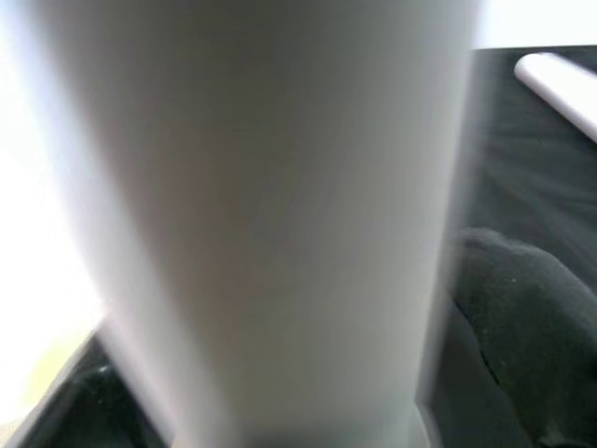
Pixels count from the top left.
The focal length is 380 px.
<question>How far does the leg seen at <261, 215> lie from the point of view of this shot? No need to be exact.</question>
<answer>It's 48 millimetres away.</answer>
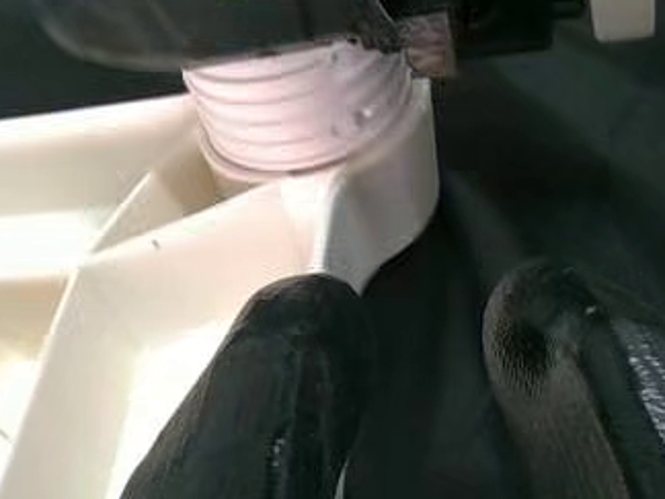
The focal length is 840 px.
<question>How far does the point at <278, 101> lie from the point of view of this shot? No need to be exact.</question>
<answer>It's 158 millimetres away.</answer>
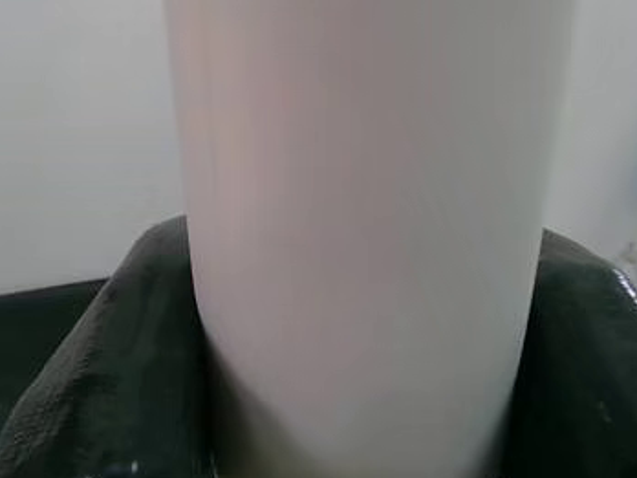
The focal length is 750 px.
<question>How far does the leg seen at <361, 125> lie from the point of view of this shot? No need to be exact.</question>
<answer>It's 55 millimetres away.</answer>
